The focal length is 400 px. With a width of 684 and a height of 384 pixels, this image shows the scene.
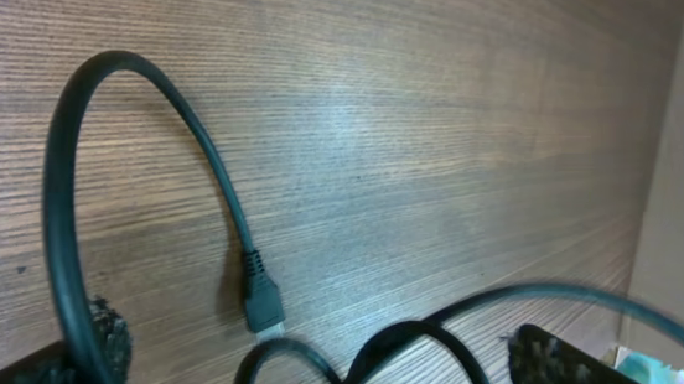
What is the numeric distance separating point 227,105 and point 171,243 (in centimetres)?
7.1

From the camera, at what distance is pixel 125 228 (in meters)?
0.172

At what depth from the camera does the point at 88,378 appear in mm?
75

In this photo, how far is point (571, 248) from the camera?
21.00 inches

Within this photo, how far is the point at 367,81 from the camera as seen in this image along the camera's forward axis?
0.248m

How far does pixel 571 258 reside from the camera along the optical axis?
541 millimetres

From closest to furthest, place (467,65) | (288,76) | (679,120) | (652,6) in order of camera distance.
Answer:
1. (288,76)
2. (467,65)
3. (652,6)
4. (679,120)

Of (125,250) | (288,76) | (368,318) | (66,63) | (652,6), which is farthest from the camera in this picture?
(652,6)

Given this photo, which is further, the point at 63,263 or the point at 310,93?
the point at 310,93

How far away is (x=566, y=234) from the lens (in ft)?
1.676

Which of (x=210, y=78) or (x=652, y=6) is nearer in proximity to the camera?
(x=210, y=78)

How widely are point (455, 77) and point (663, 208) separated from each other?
64.2 cm

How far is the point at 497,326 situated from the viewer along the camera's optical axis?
0.432 m

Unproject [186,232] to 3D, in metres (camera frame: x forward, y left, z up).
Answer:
(0.190, 0.075, -0.019)

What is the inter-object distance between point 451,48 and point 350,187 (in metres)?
0.132

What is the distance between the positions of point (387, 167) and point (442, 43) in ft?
0.325

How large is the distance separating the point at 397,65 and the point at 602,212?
0.482 m

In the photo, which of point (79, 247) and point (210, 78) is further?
point (210, 78)

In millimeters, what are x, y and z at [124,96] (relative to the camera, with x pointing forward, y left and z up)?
(163, 90, 40)

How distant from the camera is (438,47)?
11.23 inches

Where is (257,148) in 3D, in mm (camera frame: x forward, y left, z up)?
(207, 44, 23)

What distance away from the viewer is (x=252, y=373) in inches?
8.94

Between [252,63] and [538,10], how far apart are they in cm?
29.2
